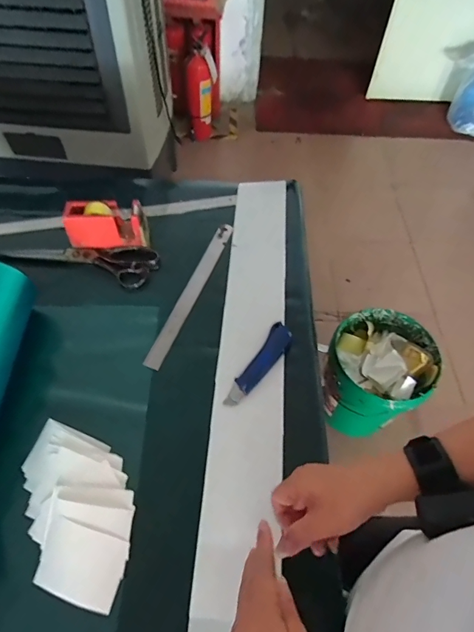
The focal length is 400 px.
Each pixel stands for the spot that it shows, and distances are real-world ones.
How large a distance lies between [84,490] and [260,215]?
1.791 ft

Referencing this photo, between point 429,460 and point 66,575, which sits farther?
point 66,575

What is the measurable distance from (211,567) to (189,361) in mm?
272

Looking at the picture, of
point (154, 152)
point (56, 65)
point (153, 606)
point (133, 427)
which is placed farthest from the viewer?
point (154, 152)

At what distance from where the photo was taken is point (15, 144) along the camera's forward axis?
4.478ft

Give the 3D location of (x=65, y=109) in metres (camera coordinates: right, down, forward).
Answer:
(-0.530, -0.639, 1.241)

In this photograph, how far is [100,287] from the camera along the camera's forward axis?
2.268ft

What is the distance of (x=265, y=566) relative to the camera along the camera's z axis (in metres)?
0.373

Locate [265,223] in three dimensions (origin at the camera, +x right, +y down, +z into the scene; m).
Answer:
(0.055, -0.176, 0.765)

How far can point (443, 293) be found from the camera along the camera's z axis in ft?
5.429

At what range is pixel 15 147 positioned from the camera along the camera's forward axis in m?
1.371

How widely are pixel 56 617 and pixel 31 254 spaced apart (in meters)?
0.550

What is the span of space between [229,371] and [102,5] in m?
0.997

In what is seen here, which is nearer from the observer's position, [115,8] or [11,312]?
[11,312]

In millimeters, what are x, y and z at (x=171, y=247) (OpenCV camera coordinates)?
(-121, -126, 740)

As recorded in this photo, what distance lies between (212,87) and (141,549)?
208.8 centimetres

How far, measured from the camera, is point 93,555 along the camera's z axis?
473 mm

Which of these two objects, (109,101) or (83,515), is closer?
(83,515)

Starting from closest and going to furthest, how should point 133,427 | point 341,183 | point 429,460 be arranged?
point 429,460 → point 133,427 → point 341,183

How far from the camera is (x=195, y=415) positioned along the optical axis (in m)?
0.571

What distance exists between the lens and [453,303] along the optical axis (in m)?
1.626

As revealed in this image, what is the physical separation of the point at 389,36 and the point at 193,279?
2.255 meters

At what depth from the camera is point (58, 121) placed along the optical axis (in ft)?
4.207
